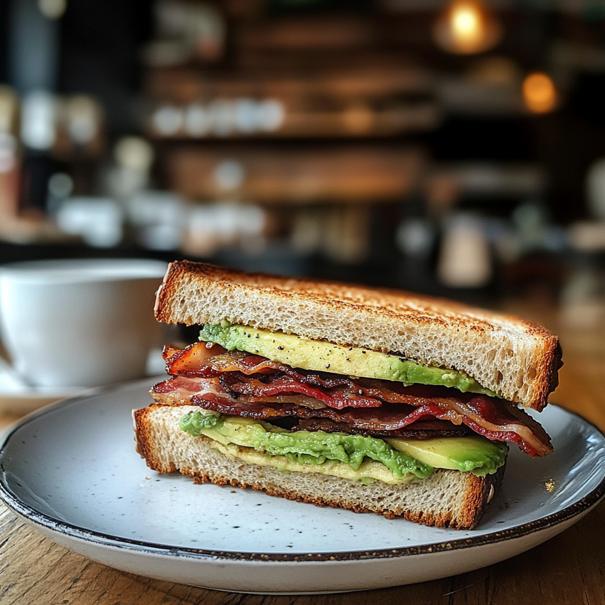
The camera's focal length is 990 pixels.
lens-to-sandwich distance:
0.312 m
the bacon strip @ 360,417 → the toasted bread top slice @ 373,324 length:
0.029 m
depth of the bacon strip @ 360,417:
0.310 m
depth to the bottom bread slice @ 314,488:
0.307 m
